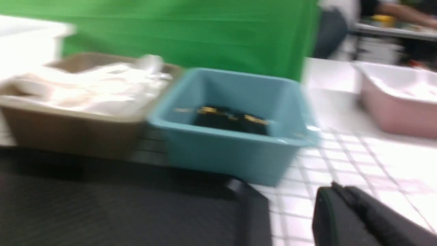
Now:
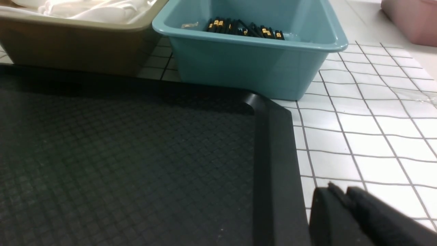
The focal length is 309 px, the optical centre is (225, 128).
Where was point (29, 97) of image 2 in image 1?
[24, 180]
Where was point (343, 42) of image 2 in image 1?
[315, 138]
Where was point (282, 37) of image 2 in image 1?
[264, 126]
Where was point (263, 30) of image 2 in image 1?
[248, 117]
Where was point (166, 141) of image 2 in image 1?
[150, 228]
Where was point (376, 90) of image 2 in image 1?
[349, 177]
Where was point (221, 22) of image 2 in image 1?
[210, 109]
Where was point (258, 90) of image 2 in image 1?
[240, 175]
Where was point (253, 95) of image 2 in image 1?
[235, 181]
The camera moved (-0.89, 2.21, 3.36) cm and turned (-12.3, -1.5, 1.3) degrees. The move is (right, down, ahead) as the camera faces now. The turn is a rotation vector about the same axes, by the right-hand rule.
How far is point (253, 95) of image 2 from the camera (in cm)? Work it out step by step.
Same point in image 1: (235, 181)
Lens distortion: small
With the camera's turn undone = (235, 181) rotated by (12.3, 1.5, -1.3) degrees = (243, 114)
Disparity in y = 114 - 95 = 19 px
Pixels from centre = 114 - 128 = -14 px
Depth = (focal length · move down - pixels from centre · move ahead) / disparity = (309 · 2.21 - (-14) · 3.36) / 19 = (682.89 - (-47.04)) / 19 = 729.93 / 19 = 38.4 cm
